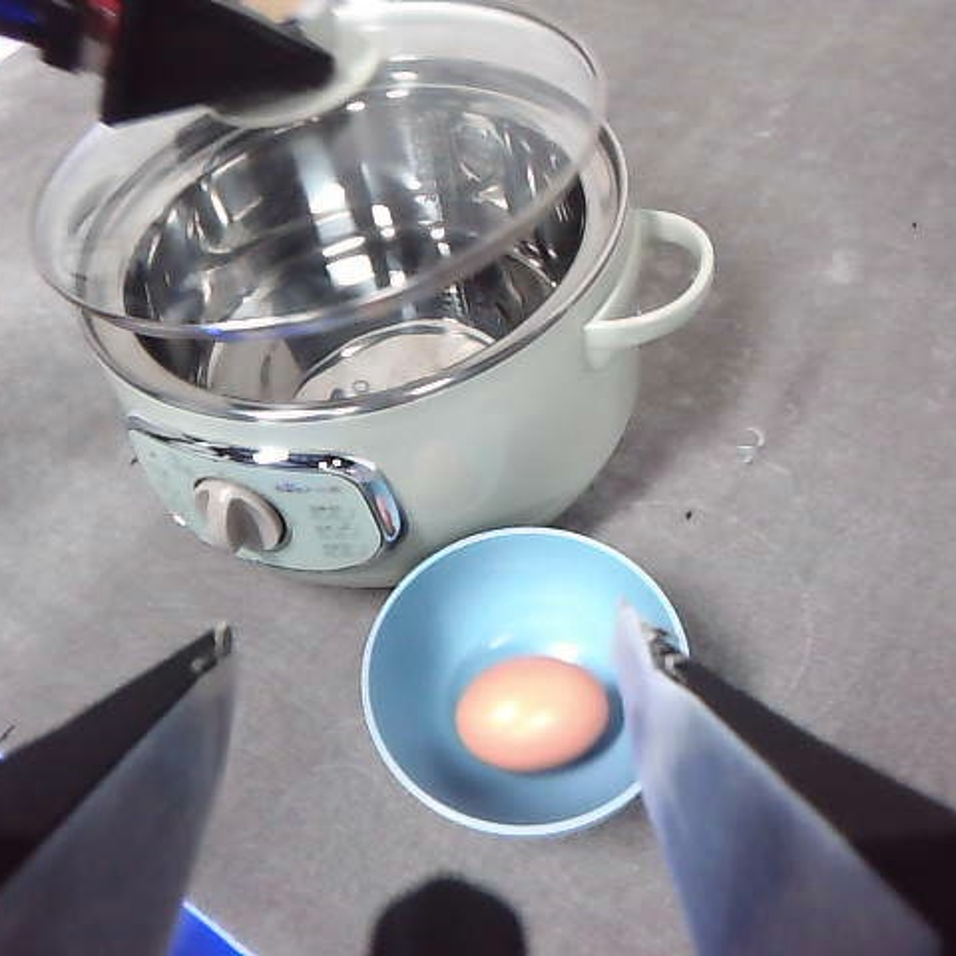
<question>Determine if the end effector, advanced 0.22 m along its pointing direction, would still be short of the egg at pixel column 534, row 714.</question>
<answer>no</answer>
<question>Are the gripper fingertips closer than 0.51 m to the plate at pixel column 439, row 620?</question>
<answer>yes</answer>
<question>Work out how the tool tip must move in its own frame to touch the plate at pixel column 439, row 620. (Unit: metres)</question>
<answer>right 0.003 m, then down 0.119 m, then forward 0.211 m</answer>
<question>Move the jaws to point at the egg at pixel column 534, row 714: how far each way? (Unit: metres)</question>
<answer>right 0.038 m, then down 0.132 m</answer>
